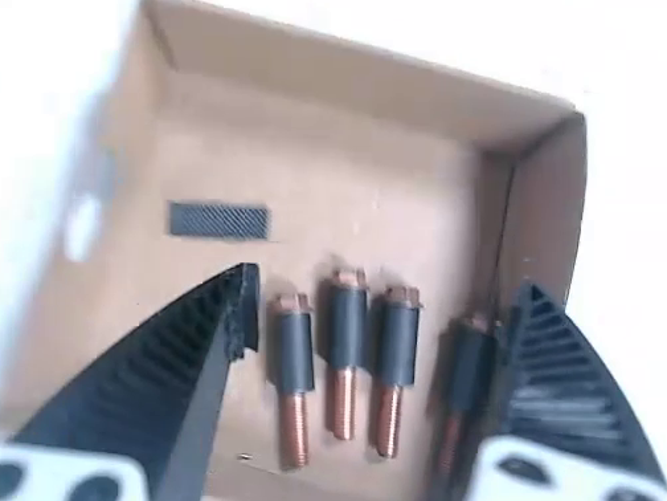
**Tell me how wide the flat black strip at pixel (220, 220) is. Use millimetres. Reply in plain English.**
Edge to edge, the flat black strip at pixel (220, 220) spans 18 mm.

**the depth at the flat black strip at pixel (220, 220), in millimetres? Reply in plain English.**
The flat black strip at pixel (220, 220) has a depth from the camera of 295 mm.

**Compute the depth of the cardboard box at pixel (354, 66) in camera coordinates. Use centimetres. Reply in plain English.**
Looking through the camera, the cardboard box at pixel (354, 66) is about 26.8 cm away.

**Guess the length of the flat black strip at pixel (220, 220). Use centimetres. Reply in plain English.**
The object referred to as the flat black strip at pixel (220, 220) is roughly 5.2 cm long.

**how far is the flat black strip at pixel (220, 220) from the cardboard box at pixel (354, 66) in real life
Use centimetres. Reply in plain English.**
A string stretched from the cardboard box at pixel (354, 66) to the flat black strip at pixel (220, 220) would measure 9.9 cm.

